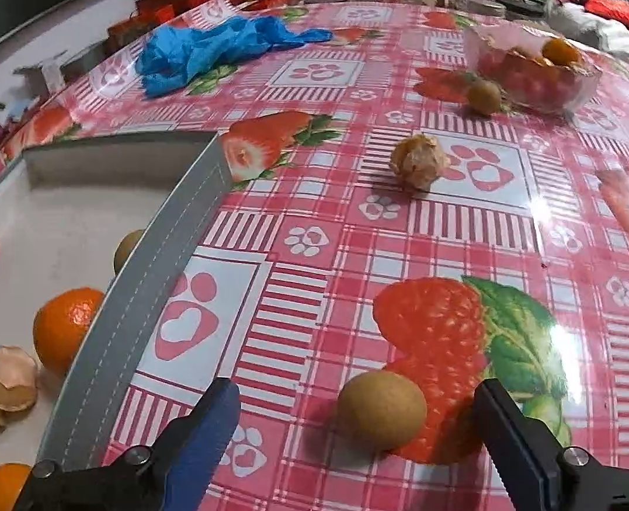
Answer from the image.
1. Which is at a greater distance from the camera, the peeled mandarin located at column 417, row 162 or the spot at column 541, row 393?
the peeled mandarin located at column 417, row 162
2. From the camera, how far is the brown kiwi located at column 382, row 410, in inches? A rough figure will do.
4 inches
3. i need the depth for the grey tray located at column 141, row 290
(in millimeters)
131 millimeters
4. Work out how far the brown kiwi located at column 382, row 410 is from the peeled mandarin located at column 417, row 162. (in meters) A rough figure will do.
0.12 meters
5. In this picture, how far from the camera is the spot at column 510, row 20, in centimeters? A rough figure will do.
53 centimeters
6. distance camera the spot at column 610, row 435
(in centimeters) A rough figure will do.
9 centimeters
